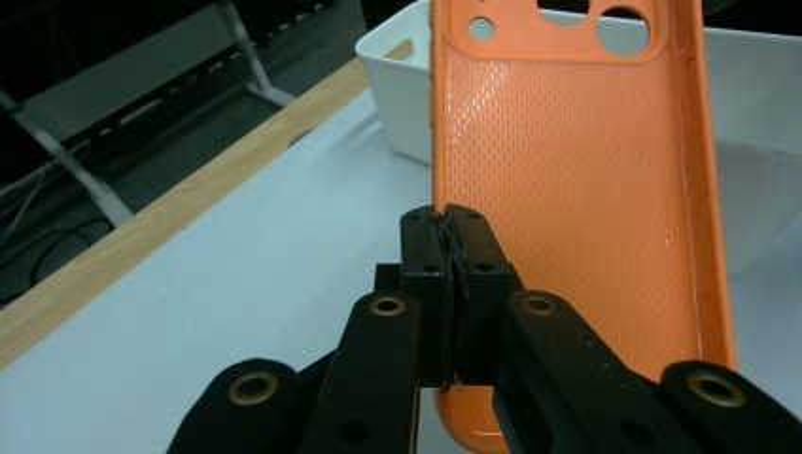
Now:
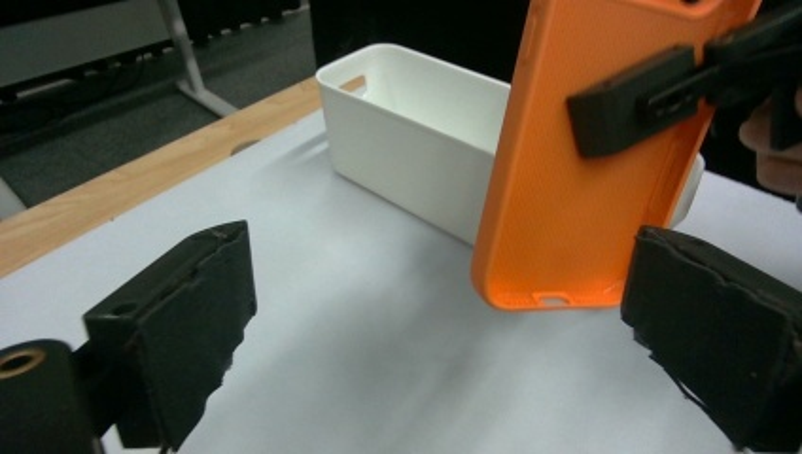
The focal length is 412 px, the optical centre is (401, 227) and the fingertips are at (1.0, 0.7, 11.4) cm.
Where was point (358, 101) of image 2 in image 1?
[405, 67]
